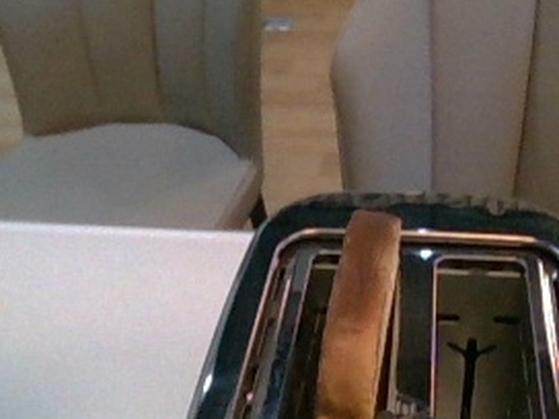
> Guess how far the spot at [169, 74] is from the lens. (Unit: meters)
Approximately 1.45 meters.
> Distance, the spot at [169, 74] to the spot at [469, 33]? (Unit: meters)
Approximately 0.61 meters.
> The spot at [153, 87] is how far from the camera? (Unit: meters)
Approximately 1.47 meters.
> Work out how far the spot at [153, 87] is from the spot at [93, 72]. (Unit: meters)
Approximately 0.11 meters.
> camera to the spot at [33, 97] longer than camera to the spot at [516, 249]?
Yes.
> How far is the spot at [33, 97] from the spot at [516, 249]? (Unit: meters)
Approximately 1.26 meters.
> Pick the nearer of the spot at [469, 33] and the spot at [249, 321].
The spot at [249, 321].
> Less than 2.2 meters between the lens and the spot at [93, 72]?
Yes.
